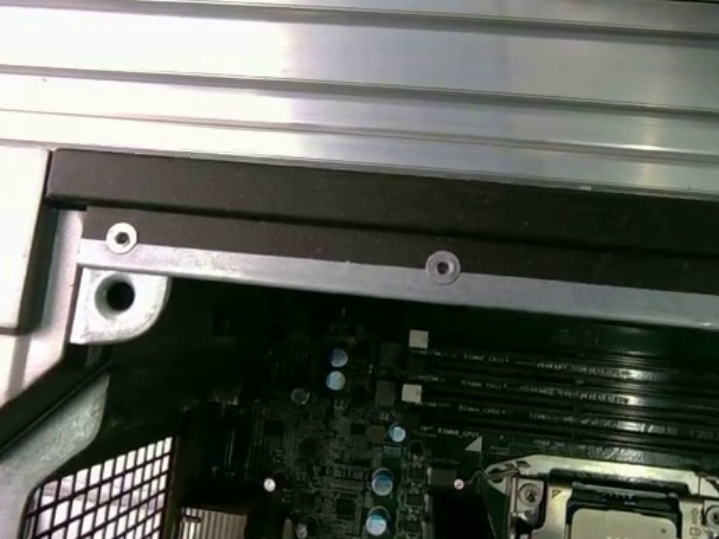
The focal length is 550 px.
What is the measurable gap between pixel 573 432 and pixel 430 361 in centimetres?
6.4

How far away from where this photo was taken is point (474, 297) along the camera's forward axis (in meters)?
0.085

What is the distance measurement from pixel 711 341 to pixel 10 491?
0.775 ft

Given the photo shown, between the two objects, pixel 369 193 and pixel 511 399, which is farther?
pixel 511 399

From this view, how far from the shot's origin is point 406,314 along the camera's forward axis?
0.756 ft

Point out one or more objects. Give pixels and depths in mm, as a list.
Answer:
- cpu cover [604,478]: 215 mm

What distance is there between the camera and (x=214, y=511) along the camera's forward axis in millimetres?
208

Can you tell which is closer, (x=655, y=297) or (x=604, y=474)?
(x=655, y=297)

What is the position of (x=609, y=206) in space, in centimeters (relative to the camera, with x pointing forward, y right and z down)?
(8.3, 3.9, -1.0)

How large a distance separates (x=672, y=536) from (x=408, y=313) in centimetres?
13.3

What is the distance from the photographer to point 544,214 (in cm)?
8.4

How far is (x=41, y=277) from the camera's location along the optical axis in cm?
9.6

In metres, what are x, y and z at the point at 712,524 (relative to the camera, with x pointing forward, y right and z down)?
(0.205, 0.135, 0.098)

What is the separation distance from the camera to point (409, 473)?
22.4 cm

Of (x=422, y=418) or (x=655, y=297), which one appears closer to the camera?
(x=655, y=297)

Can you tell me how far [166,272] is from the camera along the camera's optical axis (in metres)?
0.091

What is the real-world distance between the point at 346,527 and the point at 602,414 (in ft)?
0.372

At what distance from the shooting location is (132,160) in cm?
9.2
